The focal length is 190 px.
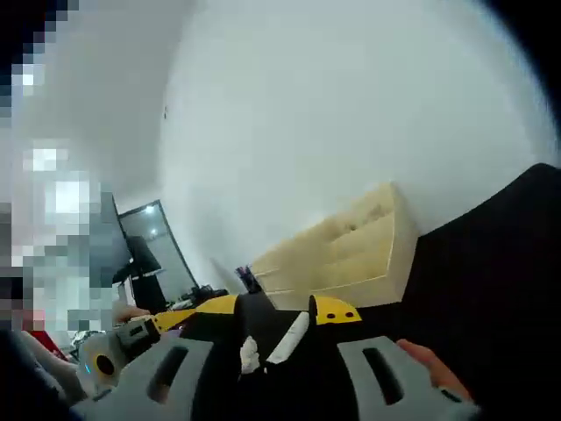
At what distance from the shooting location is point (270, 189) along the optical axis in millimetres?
643

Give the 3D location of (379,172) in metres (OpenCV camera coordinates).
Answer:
(0.228, -0.083, 0.366)

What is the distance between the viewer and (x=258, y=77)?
0.501 meters

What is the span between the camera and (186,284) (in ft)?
7.545

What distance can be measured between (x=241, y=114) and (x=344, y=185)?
1.502 feet

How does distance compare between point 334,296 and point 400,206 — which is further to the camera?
point 400,206

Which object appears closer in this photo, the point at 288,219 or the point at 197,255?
the point at 288,219

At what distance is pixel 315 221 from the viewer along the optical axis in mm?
548

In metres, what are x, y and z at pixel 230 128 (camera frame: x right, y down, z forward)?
(-0.198, -0.332, 0.692)

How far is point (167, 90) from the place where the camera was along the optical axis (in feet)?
3.668

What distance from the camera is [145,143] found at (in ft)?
5.062

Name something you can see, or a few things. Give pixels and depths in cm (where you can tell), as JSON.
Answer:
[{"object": "white tube", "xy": [289, 338], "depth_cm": 25.3}, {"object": "black table", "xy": [491, 263]}, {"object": "white wall", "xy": [351, 105], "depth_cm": 35.4}, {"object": "small white scrap", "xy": [250, 353], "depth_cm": 24.9}]

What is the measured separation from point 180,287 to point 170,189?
1464 millimetres

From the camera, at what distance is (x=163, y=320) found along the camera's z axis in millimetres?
133

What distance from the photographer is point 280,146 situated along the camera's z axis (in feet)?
1.789

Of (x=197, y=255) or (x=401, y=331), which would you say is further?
(x=197, y=255)

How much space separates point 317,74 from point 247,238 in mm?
729

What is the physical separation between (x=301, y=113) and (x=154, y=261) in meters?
1.498
